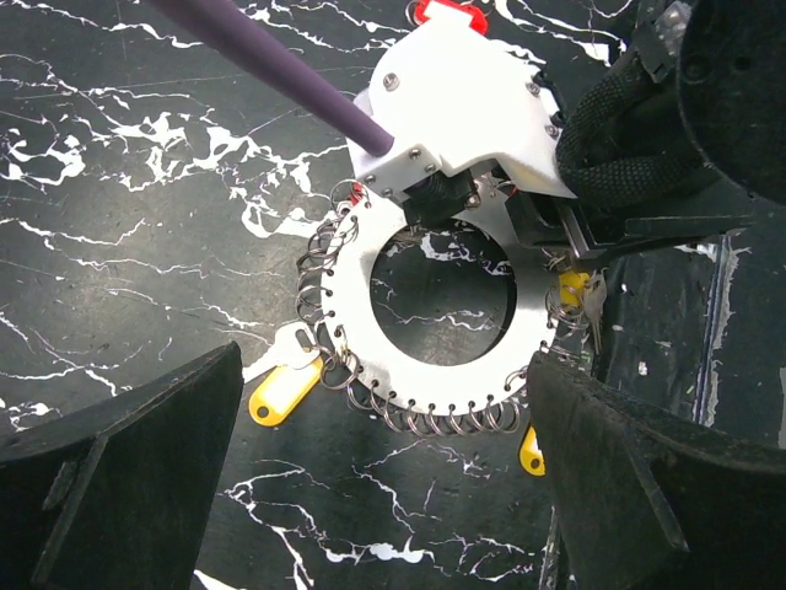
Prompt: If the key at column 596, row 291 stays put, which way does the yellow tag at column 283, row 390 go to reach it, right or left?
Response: right

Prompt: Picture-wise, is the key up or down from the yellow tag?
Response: up

